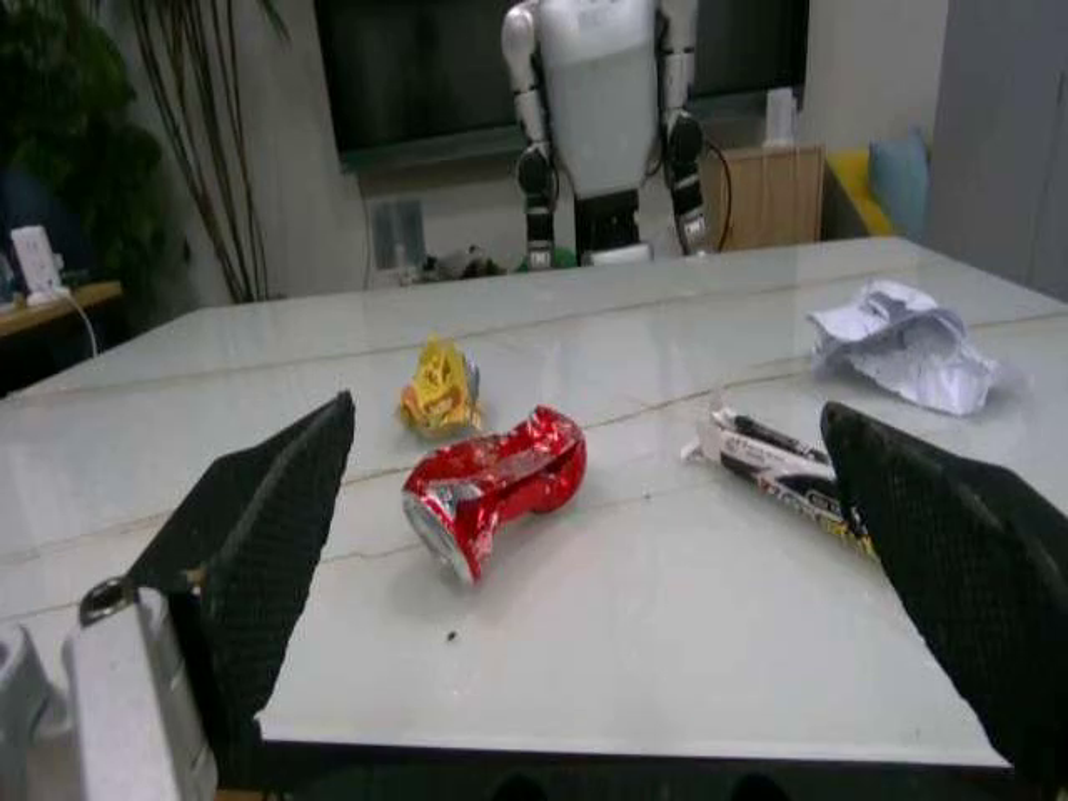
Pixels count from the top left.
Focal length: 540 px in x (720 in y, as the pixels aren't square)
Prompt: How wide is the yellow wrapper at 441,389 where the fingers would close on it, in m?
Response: 0.064 meters

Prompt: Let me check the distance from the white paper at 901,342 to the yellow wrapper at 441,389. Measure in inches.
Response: 15.1 inches

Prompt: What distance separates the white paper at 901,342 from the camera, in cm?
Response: 43.0 centimeters

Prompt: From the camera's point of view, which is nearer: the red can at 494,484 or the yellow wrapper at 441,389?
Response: the red can

